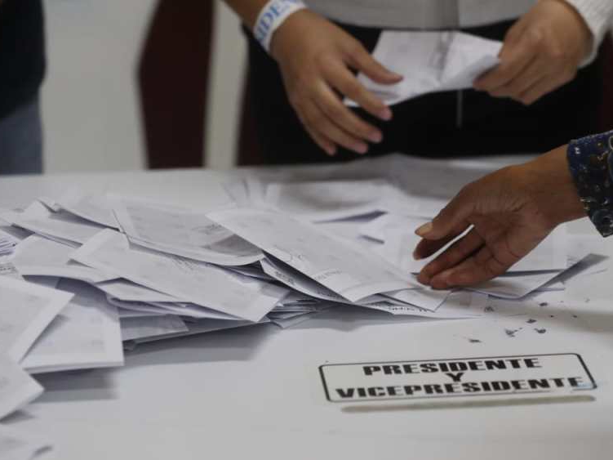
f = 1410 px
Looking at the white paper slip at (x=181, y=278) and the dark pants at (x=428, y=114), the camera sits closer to the white paper slip.
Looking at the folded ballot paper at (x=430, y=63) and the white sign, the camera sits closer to the white sign.
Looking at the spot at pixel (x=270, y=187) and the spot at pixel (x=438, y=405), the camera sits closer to the spot at pixel (x=438, y=405).
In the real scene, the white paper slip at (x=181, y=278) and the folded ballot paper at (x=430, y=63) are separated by 0.374 m, point to point.
